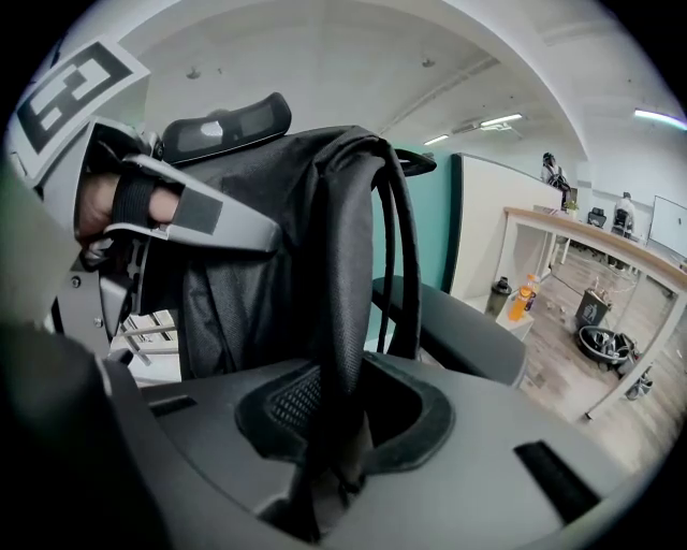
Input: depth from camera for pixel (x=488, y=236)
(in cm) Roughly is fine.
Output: Looks like 65 cm.
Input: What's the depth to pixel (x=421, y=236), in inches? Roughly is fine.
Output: Its depth is about 25 in.
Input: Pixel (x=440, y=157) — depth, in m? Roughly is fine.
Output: Close to 0.52 m.
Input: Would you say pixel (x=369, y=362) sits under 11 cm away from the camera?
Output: Yes.
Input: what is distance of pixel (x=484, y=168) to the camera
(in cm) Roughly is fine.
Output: Approximately 51 cm.
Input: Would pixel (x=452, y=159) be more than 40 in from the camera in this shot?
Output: No.
